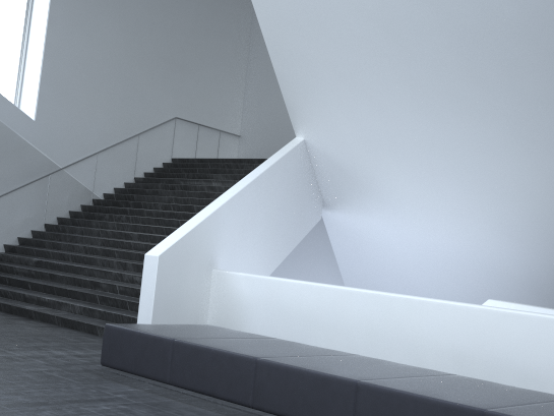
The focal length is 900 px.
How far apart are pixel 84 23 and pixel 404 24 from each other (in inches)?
394

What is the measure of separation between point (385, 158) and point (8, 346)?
7.68 meters

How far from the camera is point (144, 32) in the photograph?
889 inches

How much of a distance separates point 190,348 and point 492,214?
7.91 meters

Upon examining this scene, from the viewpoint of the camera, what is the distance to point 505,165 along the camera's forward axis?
13820 millimetres

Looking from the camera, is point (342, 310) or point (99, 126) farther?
point (99, 126)

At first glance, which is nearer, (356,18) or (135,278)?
(356,18)

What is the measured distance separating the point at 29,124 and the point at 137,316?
7681 millimetres

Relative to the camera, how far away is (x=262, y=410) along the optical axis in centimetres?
795

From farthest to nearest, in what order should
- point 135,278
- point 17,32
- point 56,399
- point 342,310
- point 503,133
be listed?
point 17,32, point 135,278, point 503,133, point 342,310, point 56,399

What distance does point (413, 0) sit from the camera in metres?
12.4

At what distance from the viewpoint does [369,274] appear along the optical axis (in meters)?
20.7

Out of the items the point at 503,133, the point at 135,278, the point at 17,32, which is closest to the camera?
the point at 503,133

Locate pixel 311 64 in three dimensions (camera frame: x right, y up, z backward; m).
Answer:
(0.60, 2.50, -15.60)

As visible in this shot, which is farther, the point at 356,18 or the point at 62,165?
the point at 62,165

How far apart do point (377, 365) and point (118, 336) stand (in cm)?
280

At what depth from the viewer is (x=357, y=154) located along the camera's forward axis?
55.3 ft

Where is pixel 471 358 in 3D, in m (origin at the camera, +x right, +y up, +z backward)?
(2.31, -1.78, -10.88)

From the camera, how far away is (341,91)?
51.1 feet

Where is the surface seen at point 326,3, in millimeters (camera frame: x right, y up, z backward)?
(778, 3190, -13907)

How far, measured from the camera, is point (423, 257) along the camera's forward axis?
18.1m

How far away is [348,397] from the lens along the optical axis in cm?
731

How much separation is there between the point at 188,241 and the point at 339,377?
629cm
